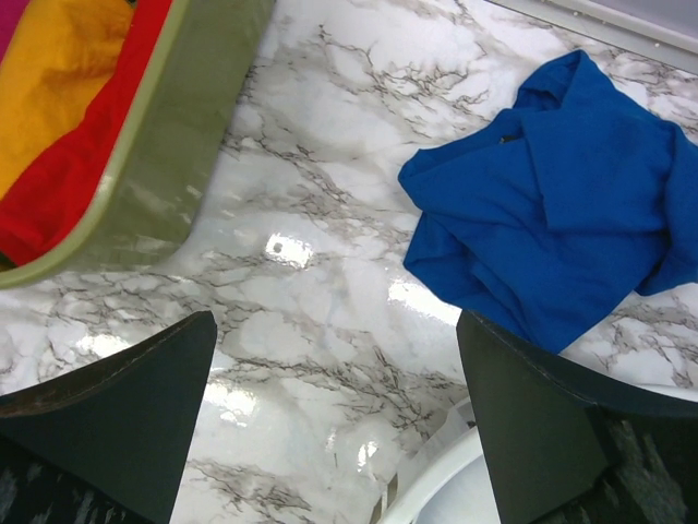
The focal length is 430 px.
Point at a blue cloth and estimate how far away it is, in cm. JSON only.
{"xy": [561, 210], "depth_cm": 31.4}
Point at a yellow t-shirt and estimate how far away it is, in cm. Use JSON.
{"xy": [61, 55], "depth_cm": 32.0}
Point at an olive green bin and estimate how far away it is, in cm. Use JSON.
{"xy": [139, 215], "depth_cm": 29.0}
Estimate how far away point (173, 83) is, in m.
0.27
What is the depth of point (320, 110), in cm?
40.3
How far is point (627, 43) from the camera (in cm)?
39.3
